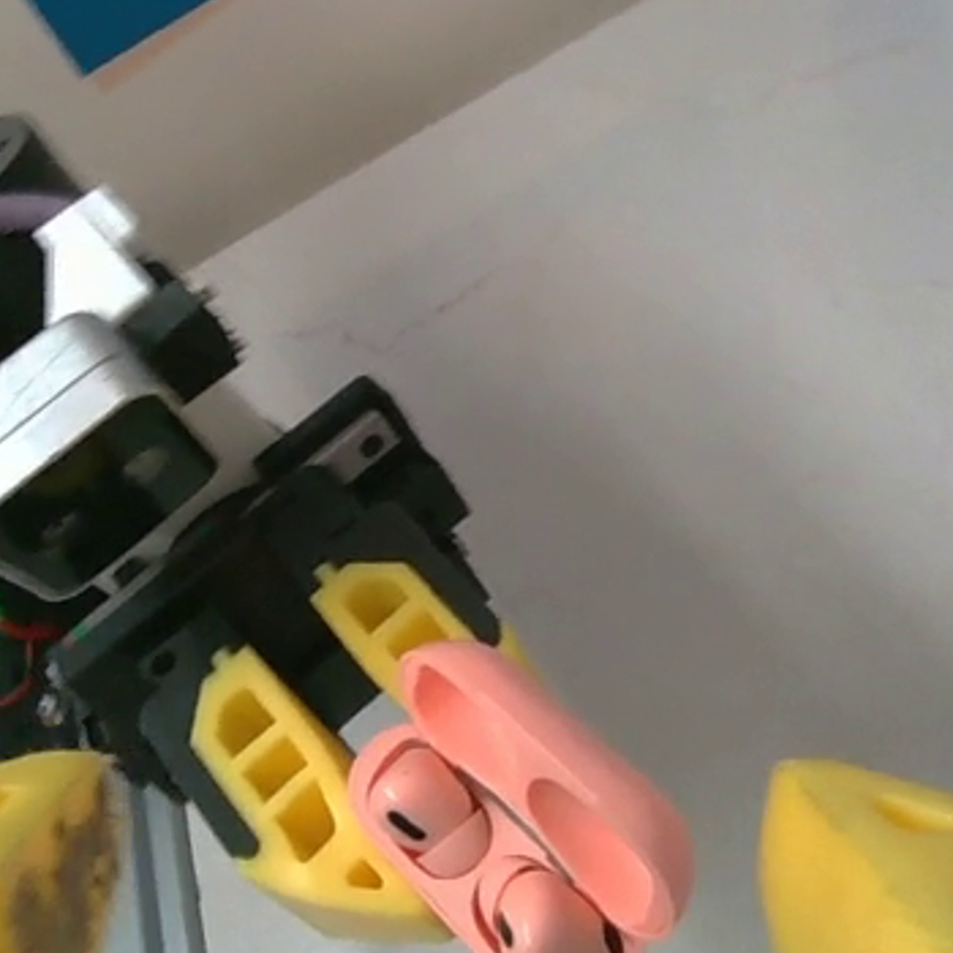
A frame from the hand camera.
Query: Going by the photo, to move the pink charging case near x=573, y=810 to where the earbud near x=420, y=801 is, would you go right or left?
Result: left
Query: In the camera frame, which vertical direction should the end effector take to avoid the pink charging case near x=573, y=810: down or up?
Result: up
